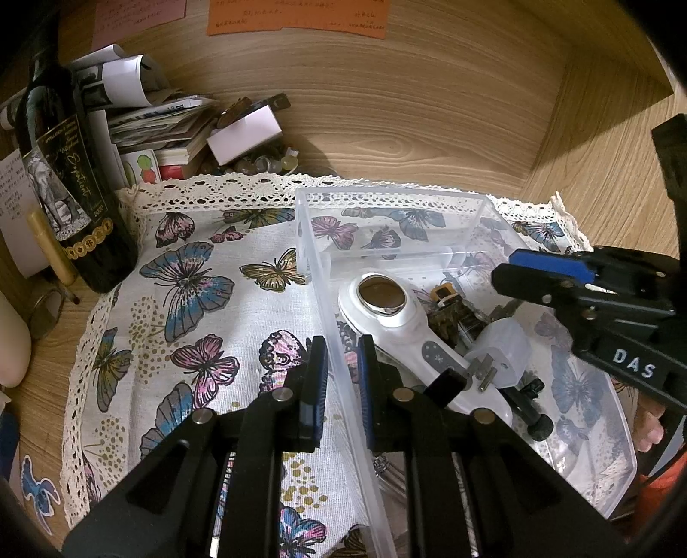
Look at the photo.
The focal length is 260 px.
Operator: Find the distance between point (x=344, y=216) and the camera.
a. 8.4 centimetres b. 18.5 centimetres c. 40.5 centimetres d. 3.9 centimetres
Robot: b. 18.5 centimetres
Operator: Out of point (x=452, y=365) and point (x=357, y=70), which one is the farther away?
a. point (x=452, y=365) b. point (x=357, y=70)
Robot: b. point (x=357, y=70)
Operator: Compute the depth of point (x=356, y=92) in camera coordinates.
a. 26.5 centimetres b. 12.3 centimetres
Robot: a. 26.5 centimetres
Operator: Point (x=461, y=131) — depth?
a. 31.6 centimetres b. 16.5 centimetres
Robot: a. 31.6 centimetres
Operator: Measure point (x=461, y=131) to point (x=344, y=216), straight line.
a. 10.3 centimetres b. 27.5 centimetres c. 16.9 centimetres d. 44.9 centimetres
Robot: b. 27.5 centimetres
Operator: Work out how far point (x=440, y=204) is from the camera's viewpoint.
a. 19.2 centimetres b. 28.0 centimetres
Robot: a. 19.2 centimetres
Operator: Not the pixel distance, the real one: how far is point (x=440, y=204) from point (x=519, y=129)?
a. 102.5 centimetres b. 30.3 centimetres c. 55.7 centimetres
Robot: b. 30.3 centimetres
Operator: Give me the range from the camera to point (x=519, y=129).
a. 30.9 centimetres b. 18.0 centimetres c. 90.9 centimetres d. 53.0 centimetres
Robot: a. 30.9 centimetres
